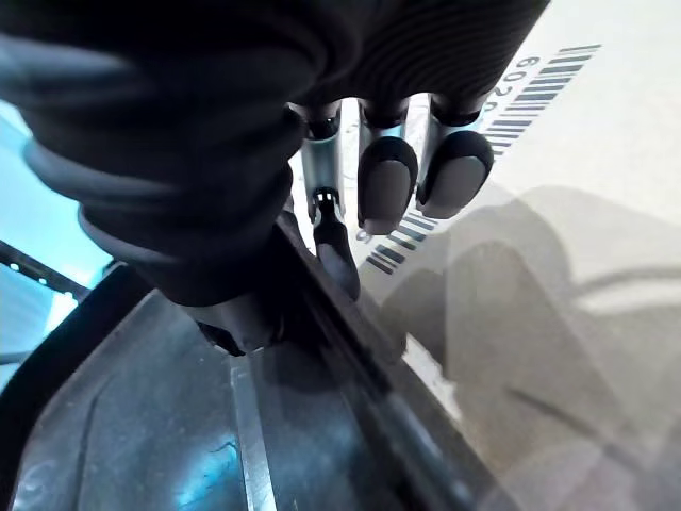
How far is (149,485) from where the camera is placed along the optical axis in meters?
0.146

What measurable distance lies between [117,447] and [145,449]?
0.097ft

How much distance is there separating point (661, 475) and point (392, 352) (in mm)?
67

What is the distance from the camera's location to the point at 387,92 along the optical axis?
0.074m

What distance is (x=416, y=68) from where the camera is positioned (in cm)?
6.7

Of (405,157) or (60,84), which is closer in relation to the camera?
(60,84)

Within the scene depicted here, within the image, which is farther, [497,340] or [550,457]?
[497,340]

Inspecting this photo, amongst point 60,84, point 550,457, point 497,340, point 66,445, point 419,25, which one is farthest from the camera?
point 66,445

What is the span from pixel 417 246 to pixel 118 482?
7.43 inches

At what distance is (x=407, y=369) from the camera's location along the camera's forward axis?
7.0cm

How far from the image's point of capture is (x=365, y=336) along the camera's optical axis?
7.5cm

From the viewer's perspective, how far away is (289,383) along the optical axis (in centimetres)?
9.2

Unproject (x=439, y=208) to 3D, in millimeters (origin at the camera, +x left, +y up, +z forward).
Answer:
(-38, 21, 115)

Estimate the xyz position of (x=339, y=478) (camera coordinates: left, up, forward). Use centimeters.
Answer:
(-0.2, -5.1, 7.7)

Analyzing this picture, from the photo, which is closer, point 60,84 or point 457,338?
point 60,84

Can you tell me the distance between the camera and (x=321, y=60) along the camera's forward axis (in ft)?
0.174

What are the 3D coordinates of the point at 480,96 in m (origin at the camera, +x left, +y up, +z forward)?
(-0.038, 0.045, 0.084)

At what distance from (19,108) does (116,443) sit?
20.2 cm

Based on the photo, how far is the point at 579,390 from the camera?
9.0 centimetres

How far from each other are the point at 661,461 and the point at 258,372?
108mm

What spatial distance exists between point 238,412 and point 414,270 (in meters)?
0.091

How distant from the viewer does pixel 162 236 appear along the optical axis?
0.056 metres

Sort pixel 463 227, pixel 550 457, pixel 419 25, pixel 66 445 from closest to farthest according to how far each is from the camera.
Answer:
pixel 419 25 < pixel 550 457 < pixel 463 227 < pixel 66 445
